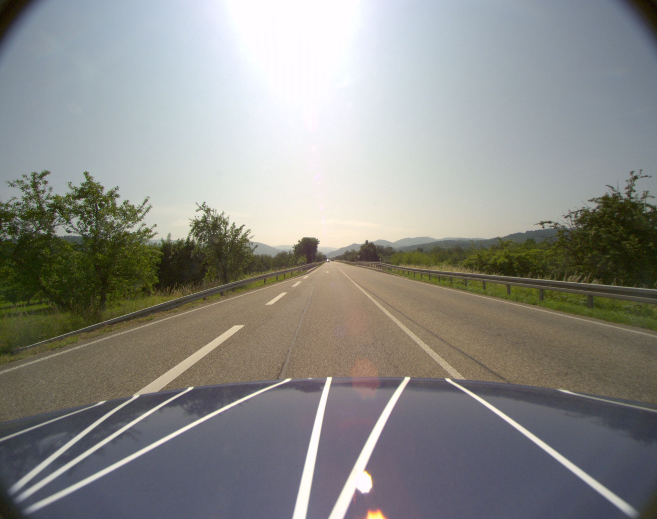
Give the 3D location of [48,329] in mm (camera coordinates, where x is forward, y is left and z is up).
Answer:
(6562, 8006, -1916)

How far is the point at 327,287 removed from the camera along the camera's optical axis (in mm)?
13925

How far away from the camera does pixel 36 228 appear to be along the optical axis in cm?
768

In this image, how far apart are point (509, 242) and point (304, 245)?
58837 mm

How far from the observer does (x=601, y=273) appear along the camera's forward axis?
44.3ft

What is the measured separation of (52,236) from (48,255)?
98 cm

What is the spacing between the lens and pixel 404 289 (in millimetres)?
12140

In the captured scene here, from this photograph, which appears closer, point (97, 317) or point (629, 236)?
point (97, 317)

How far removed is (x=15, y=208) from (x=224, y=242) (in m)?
10.1

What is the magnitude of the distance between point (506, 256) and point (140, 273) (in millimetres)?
24804

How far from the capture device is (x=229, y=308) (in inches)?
346

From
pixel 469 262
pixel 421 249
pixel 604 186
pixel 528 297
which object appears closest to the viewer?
pixel 528 297

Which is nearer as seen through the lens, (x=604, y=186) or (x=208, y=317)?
(x=208, y=317)

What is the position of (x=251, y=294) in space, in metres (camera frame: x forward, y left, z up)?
(12.34, 4.18, -1.72)

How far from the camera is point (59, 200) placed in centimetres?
893

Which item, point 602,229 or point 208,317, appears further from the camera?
point 602,229

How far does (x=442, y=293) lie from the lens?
34.7 feet

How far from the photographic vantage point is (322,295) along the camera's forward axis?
10836 millimetres

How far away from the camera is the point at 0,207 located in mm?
6921

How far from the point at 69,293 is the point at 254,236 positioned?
143ft

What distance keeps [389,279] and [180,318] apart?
13491mm

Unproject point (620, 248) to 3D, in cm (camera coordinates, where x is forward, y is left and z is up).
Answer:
(1202, -1516, 68)

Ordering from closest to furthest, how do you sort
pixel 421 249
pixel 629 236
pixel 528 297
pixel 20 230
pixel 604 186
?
pixel 20 230, pixel 528 297, pixel 629 236, pixel 604 186, pixel 421 249
